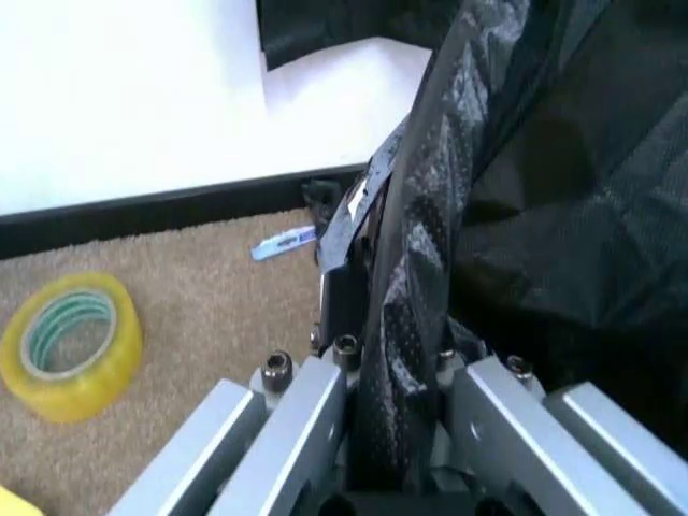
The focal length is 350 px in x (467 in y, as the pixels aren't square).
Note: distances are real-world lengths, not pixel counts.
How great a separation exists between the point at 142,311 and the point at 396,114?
414 millimetres

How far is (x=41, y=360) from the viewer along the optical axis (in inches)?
14.78

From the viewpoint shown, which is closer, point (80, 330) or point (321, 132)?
point (80, 330)

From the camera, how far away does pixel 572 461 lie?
0.063 meters

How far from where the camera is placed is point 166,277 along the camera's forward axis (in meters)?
0.470

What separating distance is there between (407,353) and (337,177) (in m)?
0.494

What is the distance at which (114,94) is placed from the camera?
382 mm

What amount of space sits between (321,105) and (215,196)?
0.597 ft

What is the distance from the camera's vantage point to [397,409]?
8.3 centimetres

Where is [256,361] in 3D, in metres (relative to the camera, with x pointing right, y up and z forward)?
(-0.107, -0.095, 0.431)

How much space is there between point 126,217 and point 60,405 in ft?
0.657

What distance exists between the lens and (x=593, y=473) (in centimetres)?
6.1

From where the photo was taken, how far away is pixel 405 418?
83 mm

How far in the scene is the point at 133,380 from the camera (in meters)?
0.394

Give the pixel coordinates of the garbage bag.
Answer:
[505,183]

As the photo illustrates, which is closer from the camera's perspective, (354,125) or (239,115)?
(239,115)

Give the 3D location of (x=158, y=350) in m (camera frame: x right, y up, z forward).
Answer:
(-0.222, -0.083, 0.417)

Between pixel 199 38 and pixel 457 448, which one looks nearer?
pixel 457 448
